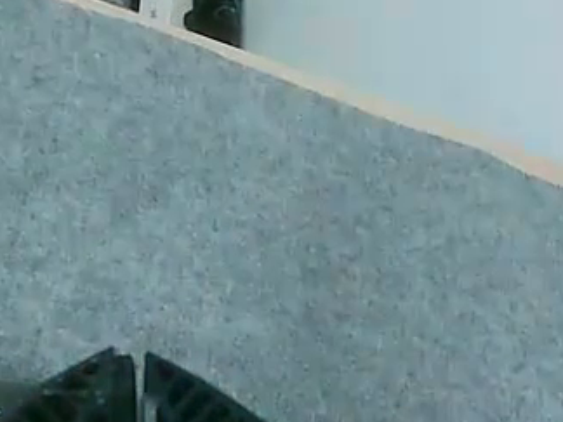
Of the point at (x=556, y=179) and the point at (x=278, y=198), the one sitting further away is the point at (x=556, y=179).
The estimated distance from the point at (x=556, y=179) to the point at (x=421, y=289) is 12.9 centimeters.
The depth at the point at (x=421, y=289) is 44.0 centimeters.
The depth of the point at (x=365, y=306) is 41.8 centimeters.
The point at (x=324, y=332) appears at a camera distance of 40.0 centimeters.
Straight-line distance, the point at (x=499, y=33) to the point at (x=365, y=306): 29.7 centimeters.
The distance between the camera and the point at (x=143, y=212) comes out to 37.3 centimeters.
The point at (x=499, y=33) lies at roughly 62.3 centimeters from the camera.
